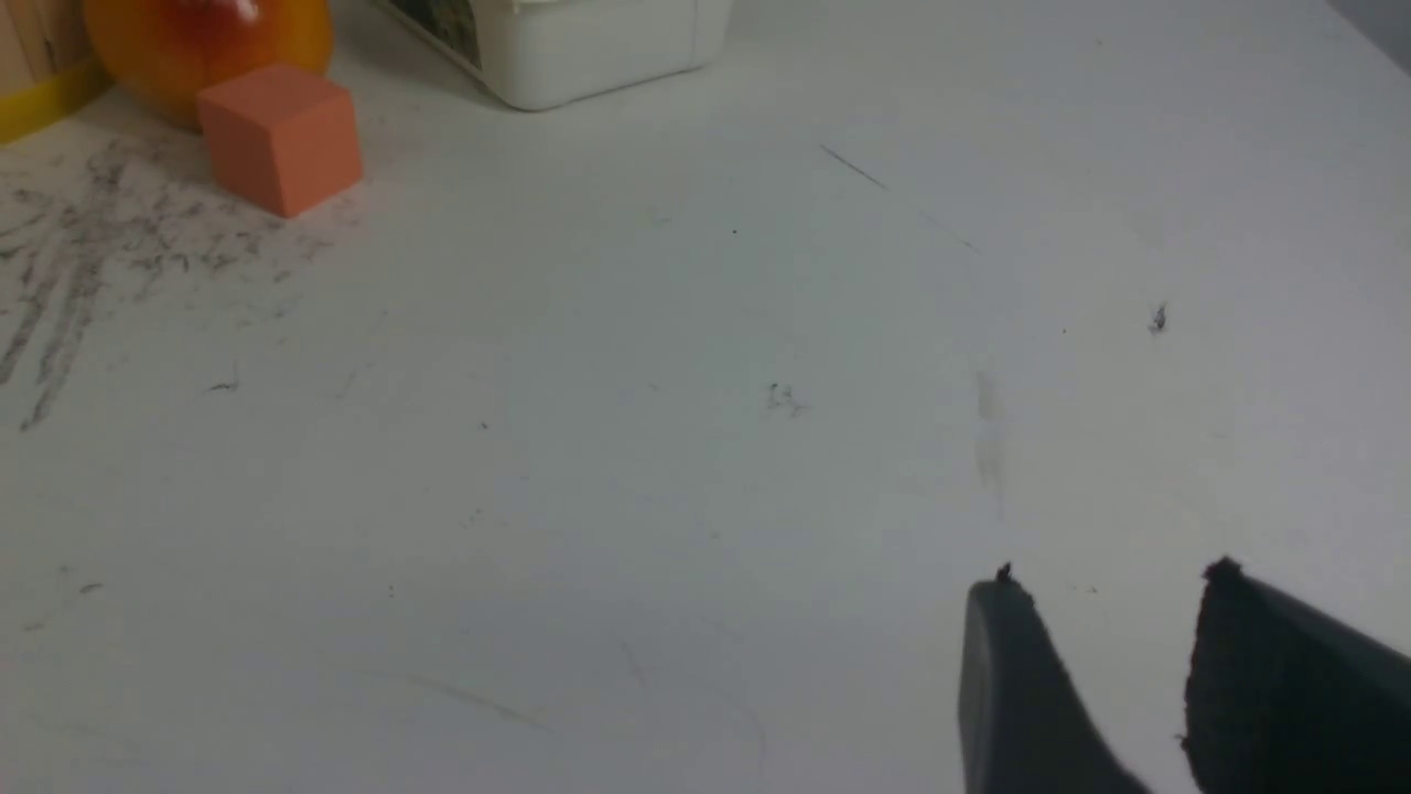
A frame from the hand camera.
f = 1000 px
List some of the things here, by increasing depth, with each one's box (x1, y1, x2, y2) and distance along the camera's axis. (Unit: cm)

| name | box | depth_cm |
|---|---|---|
| orange cube | [197, 64, 363, 217] | 34.5 |
| yellow wooden object | [0, 57, 111, 143] | 38.4 |

